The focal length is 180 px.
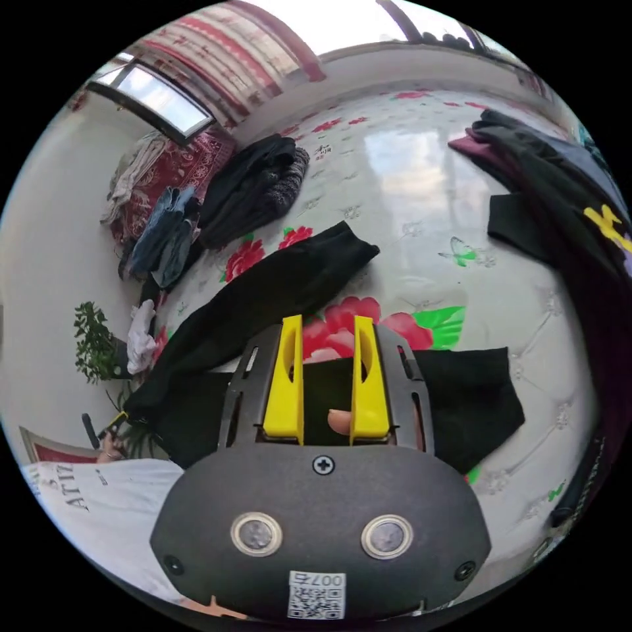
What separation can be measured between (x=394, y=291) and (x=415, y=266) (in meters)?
0.051

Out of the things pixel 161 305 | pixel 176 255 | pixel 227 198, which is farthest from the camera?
pixel 161 305

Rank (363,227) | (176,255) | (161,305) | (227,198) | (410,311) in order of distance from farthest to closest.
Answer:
(161,305), (176,255), (227,198), (363,227), (410,311)

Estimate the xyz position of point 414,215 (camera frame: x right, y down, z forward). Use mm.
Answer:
(171, -188, 267)

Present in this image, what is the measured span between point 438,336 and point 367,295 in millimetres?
116

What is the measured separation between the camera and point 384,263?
26.9cm

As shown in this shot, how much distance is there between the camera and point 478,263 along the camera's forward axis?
19.6cm

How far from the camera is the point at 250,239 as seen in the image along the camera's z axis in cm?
48.8

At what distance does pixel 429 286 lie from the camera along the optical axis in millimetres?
226

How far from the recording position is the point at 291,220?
42.0cm

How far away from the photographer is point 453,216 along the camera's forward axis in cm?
23.0

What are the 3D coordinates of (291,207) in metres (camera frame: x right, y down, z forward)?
(-0.068, -0.312, 0.441)

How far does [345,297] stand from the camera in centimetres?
28.4

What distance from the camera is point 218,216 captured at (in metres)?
0.462

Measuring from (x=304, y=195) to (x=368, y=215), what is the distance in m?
0.229

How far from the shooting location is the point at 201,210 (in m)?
0.499

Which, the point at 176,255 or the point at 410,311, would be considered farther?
the point at 176,255

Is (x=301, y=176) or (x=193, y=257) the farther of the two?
(x=193, y=257)

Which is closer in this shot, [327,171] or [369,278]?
[369,278]

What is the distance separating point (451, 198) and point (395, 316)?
258mm

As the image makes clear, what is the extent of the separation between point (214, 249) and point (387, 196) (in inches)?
23.36

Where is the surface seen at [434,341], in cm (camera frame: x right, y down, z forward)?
(14.8, 2.3, 20.4)

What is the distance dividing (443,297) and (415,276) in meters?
0.052
